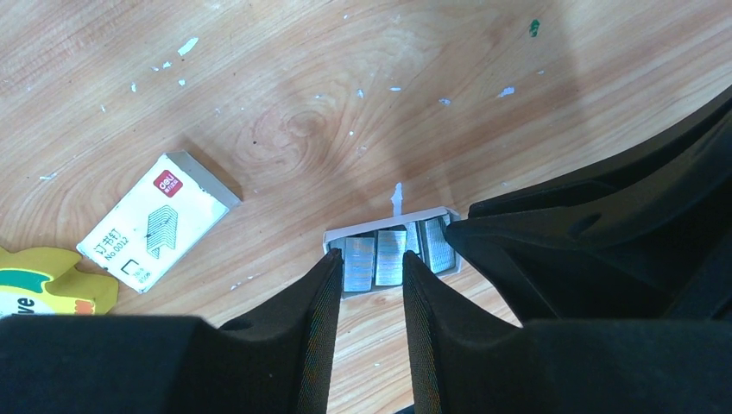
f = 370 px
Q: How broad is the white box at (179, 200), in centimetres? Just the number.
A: 3.0
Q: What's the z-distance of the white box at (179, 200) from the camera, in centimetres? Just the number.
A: 14.1
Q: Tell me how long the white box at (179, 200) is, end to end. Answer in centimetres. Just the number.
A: 5.7
